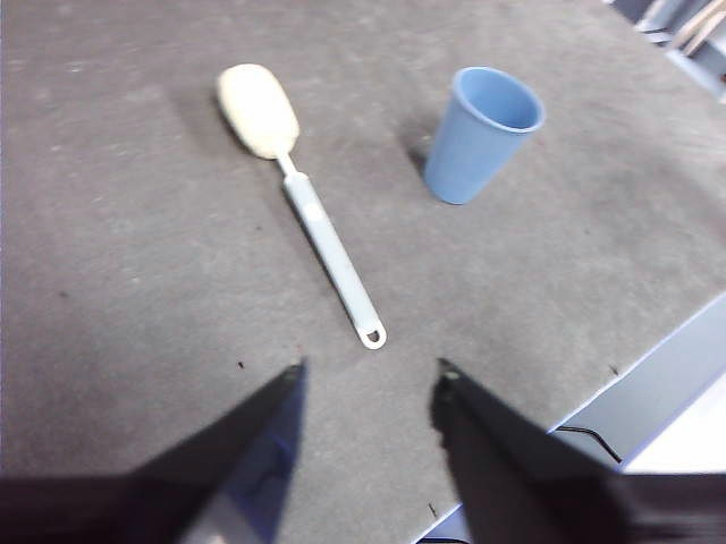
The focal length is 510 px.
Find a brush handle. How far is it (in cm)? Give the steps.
Position in the image: (298, 187)
Opposite edges: (291, 173), (379, 347)
Apparent size = √((379 - 291)² + (347 - 173)²) = 195 px
True size ≈ 16.1 cm
Distance = focal length · true size / apparent size = 510 · 16.1 / 195 = 42.1 cm
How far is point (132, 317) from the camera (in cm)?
34.4
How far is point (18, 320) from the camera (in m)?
0.321
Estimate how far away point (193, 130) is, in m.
0.451
